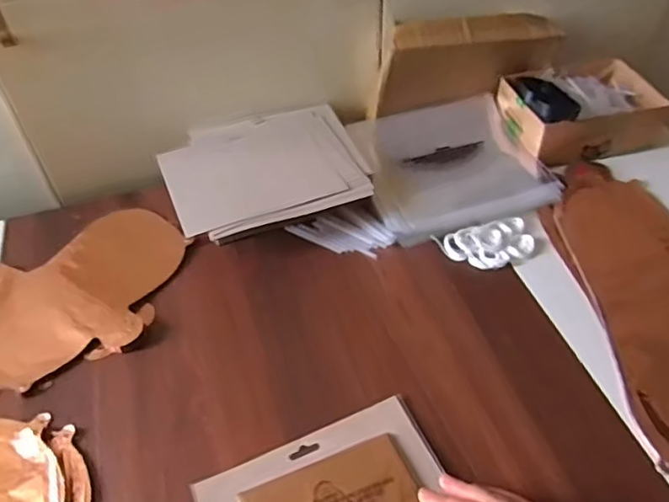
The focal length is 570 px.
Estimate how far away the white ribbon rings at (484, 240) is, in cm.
66.0
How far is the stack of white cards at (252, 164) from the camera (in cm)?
69.9
